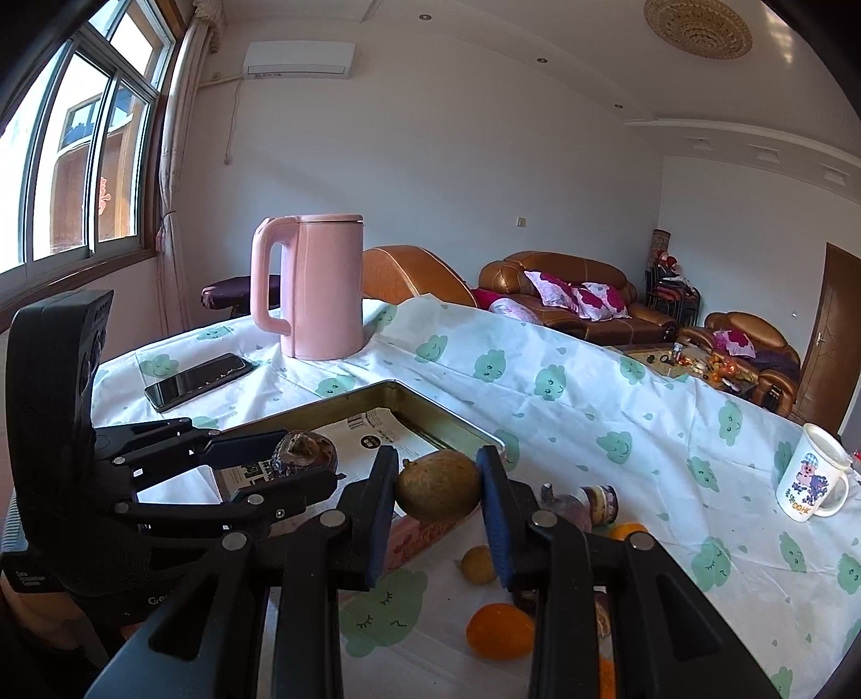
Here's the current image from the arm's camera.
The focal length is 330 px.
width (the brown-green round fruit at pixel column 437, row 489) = 27 mm.
